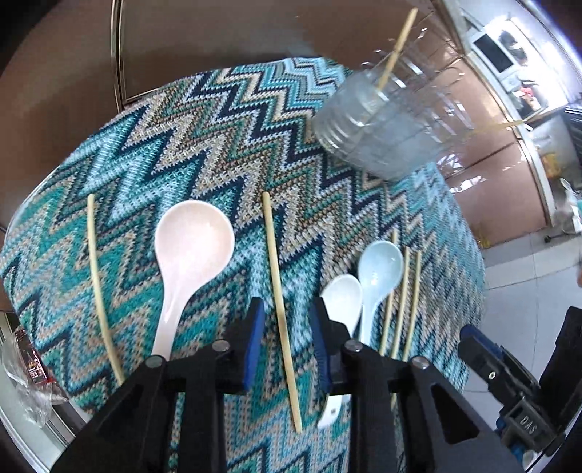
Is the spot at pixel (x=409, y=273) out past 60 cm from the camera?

no

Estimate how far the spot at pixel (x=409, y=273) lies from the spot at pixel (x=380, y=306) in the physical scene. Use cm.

6.6

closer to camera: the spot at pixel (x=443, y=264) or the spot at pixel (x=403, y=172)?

spot at pixel (x=403, y=172)

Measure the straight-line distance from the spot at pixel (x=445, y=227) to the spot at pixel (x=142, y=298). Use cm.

41.5

